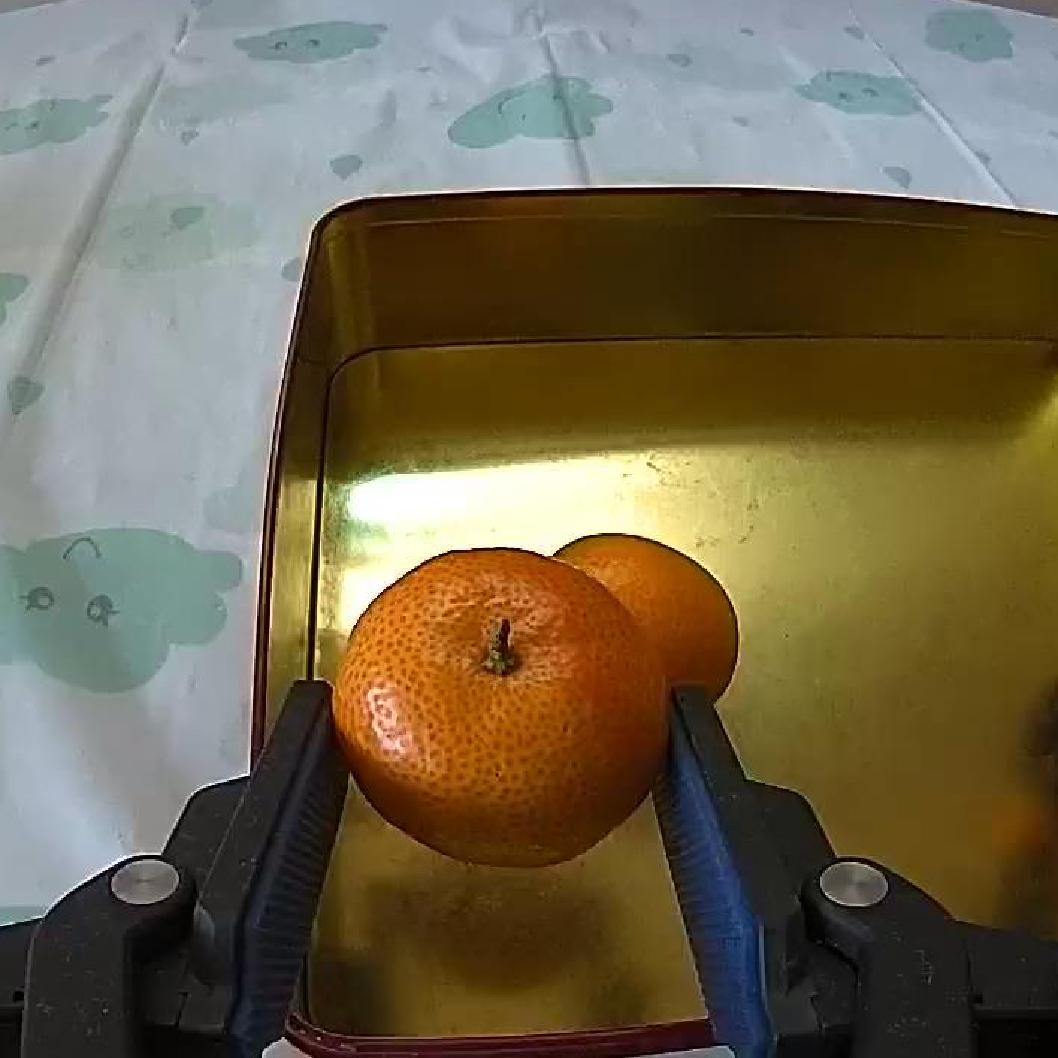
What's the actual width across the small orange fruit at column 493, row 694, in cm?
About 4.0 centimeters.
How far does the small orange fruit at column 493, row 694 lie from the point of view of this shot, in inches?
I'd say 4.0 inches.
